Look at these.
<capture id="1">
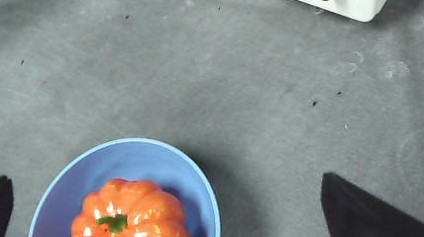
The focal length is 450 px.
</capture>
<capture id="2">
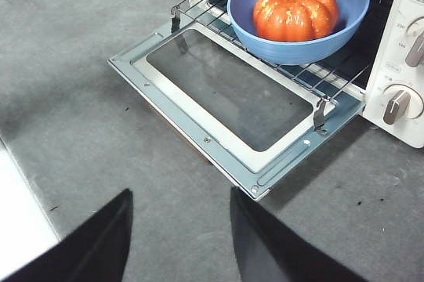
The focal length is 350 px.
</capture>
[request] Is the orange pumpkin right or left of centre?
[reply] Right.
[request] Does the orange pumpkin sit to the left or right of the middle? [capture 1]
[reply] Left.
